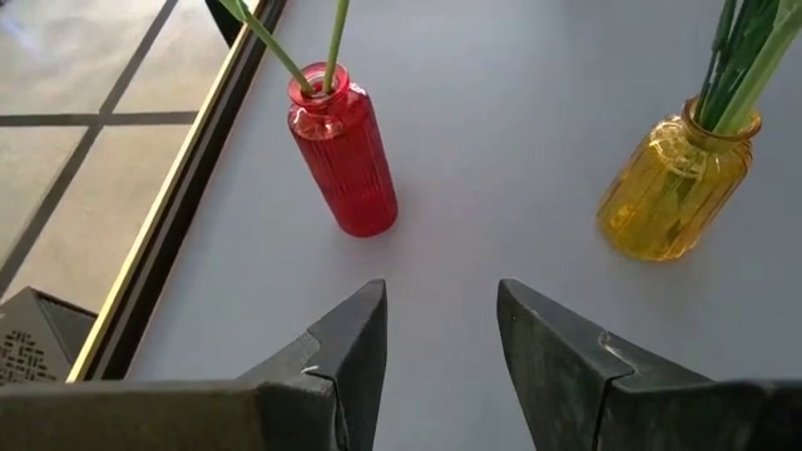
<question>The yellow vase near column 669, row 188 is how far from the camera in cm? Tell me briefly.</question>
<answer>Roughly 23.7cm from the viewpoint.</answer>
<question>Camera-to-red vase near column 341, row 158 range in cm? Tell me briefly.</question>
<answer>24.5cm or so.</answer>
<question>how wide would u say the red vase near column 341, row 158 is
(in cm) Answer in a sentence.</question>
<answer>My estimate is 4.9cm.</answer>
